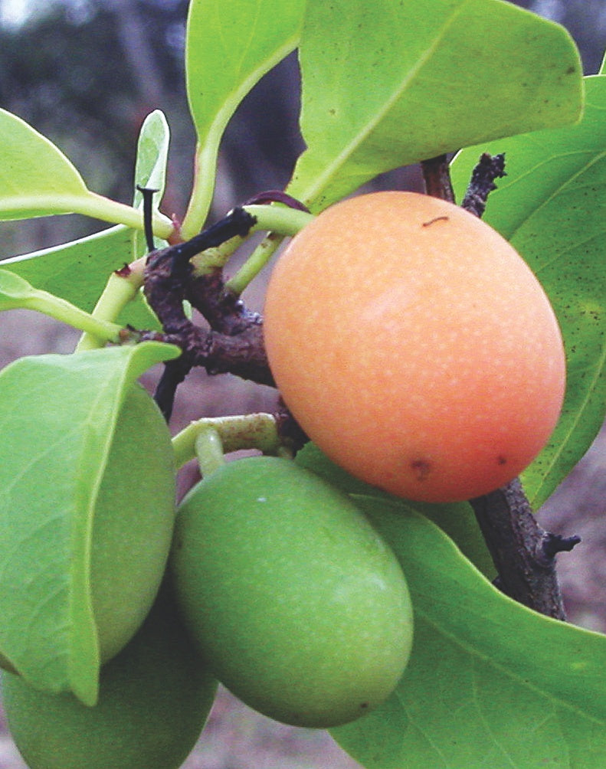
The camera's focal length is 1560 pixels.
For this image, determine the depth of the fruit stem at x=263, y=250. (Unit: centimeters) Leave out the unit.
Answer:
14.8
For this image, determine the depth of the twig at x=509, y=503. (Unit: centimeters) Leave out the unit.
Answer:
15.2
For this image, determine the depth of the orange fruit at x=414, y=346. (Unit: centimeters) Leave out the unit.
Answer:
12.9
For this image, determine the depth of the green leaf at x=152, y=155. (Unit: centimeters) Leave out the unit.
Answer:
17.2
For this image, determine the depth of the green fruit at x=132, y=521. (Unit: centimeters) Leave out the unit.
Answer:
13.4
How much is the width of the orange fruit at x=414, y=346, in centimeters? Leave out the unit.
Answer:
2.7
